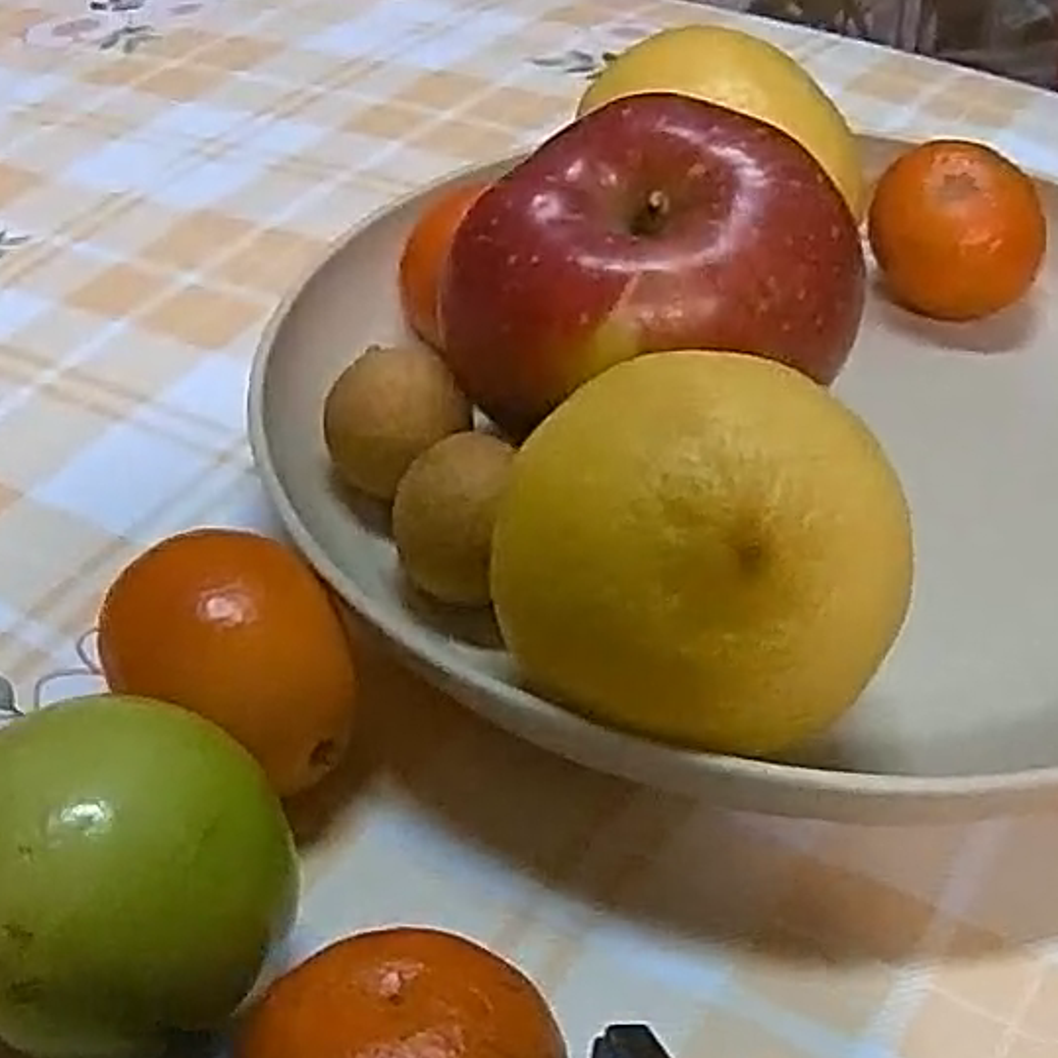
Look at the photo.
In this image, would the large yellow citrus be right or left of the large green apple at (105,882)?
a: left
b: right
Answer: b
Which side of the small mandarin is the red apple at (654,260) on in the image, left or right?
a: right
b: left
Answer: b
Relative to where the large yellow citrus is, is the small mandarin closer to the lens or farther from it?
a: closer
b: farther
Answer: b
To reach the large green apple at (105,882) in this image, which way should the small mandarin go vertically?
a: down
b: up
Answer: a
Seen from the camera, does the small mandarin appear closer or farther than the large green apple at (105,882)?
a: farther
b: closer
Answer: a
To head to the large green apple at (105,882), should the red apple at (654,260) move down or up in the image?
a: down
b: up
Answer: a
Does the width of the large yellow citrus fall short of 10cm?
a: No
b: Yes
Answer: b
